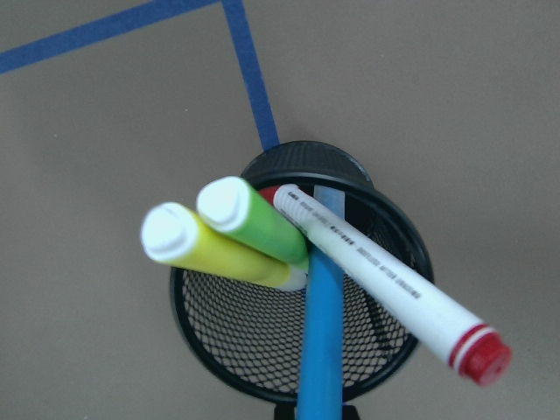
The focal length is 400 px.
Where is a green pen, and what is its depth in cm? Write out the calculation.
Location: (254, 227)
Endpoints: (238, 241), (272, 205)
Apparent span = sqrt((272 - 238)^2 + (241 - 205)^2) = 50 px
Real span: about 1.5 cm
Depth = focal length * real span / apparent span = 400 * 1.5 / 50 = 12.0 cm
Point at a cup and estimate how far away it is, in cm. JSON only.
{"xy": [223, 346], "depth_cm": 16.1}
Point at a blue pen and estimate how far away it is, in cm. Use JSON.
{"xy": [324, 324], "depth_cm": 13.4}
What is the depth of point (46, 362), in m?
0.277
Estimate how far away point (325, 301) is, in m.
0.139
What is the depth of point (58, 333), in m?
0.269
